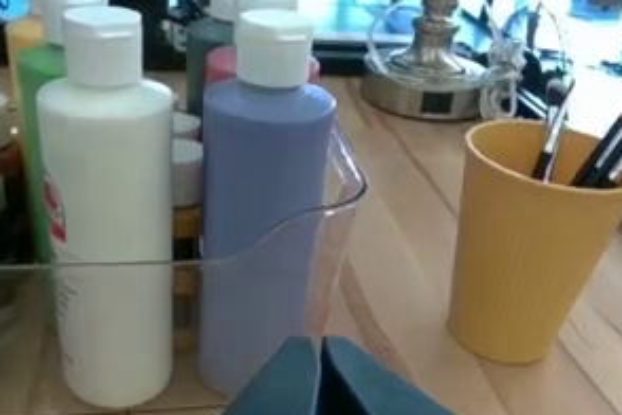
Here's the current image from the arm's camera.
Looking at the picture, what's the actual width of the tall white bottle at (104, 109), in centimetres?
4.5 centimetres
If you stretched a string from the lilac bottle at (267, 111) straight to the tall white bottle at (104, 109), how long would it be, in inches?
2.2 inches
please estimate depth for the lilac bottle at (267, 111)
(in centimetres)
24.2 centimetres
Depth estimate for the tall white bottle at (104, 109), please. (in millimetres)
229 millimetres
